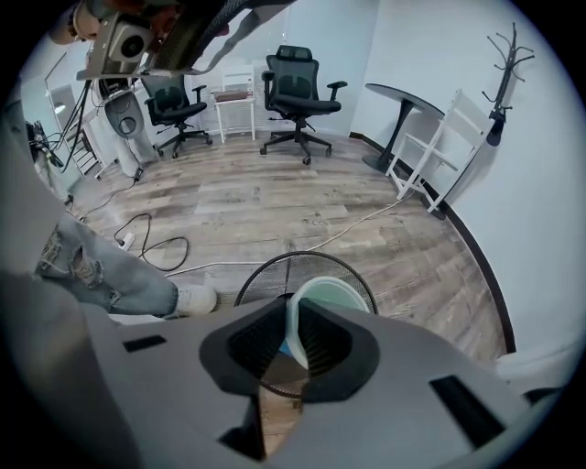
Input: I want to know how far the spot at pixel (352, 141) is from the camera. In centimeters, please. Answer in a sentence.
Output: The camera is 178.0 centimeters from the spot at pixel (352, 141).
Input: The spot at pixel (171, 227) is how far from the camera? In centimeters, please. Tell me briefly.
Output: 56.1 centimeters from the camera.
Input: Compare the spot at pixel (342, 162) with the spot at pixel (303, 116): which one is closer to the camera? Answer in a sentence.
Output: It's the spot at pixel (303, 116).
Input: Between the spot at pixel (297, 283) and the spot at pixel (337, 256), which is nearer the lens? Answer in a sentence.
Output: The spot at pixel (297, 283) is in front.
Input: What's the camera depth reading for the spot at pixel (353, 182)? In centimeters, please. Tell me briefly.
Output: Around 96.0 centimeters.
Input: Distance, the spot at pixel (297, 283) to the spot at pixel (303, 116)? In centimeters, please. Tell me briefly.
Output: Roughly 125.4 centimeters in a straight line.
